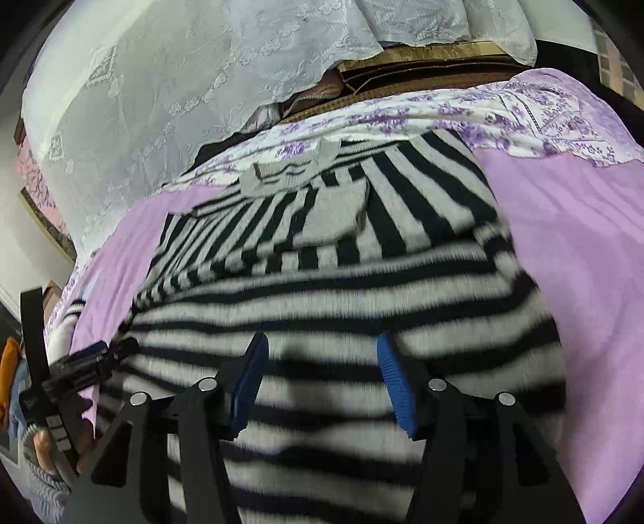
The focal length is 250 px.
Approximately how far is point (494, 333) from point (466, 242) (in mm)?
63

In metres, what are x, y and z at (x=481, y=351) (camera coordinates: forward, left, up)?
(0.095, -0.073, -0.036)

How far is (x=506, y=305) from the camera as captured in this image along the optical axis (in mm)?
101

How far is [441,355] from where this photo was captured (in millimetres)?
103

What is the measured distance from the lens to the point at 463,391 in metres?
0.087

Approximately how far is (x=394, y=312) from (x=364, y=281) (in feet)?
0.094

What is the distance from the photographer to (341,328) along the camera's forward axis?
134 mm

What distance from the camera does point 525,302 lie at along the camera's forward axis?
0.092m

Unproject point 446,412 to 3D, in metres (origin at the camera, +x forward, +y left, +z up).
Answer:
(0.059, -0.036, -0.040)

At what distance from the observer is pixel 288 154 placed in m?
0.353

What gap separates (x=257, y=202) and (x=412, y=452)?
26.4cm

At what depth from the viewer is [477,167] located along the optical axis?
5.99 inches

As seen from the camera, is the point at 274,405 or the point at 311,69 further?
the point at 311,69

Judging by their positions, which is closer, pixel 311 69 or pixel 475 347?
pixel 475 347

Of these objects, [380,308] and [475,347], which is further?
[380,308]

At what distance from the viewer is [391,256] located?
0.150m

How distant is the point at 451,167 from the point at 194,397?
0.696ft

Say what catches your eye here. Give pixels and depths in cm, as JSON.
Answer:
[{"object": "striped sweater", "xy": [341, 306], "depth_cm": 14.3}]
